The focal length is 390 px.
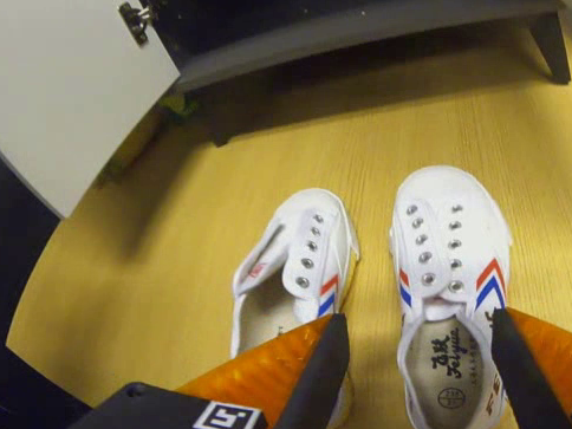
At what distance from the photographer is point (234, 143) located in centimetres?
55.2

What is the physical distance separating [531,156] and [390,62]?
12.22 inches

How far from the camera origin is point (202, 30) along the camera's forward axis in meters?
0.526

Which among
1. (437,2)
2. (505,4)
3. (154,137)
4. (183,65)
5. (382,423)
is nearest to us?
(382,423)

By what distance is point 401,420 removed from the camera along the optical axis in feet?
0.772

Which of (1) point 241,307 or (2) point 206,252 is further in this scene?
(2) point 206,252

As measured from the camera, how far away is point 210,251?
0.427 m

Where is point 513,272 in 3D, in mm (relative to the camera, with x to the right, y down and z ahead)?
(170, 58, 254)

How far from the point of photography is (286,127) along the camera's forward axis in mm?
521

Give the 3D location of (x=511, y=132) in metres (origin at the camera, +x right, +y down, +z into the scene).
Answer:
(0.233, -0.093, 0.336)

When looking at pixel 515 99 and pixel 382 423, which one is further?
pixel 515 99

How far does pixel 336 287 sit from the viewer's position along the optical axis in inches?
10.91

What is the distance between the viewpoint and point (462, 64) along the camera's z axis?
44.3cm

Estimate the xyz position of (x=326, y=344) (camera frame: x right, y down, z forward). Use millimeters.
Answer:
(12, 56, 136)

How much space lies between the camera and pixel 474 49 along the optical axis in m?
0.454

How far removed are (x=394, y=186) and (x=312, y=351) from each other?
0.272 meters

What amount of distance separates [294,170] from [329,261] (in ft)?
0.649

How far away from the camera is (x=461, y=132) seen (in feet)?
1.209

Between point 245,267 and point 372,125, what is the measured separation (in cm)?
27.7

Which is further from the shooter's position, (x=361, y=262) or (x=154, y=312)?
(x=154, y=312)

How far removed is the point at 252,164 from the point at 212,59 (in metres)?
0.166

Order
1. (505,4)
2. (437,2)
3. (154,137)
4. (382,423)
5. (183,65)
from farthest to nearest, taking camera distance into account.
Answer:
1. (154,137)
2. (183,65)
3. (437,2)
4. (505,4)
5. (382,423)

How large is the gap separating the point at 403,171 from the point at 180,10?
409 millimetres
